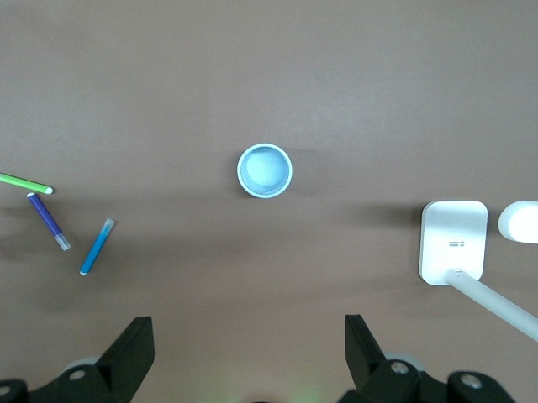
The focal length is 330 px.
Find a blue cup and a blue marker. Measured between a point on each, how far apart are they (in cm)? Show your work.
Blue cup: at (265, 170), depth ≈ 62.1 cm
Blue marker: at (97, 245), depth ≈ 65.4 cm
Offset in the image plane ≈ 37.1 cm
Depth offset = 65.4 - 62.1 = 3.3 cm
Total distance = sqrt(offset in the image plane^2 + depth offset^2) = sqrt(37.1^2 + 3.3^2) = 37.2 cm
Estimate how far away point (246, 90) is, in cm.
60.6
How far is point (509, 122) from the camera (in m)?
0.60
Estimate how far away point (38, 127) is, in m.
0.63
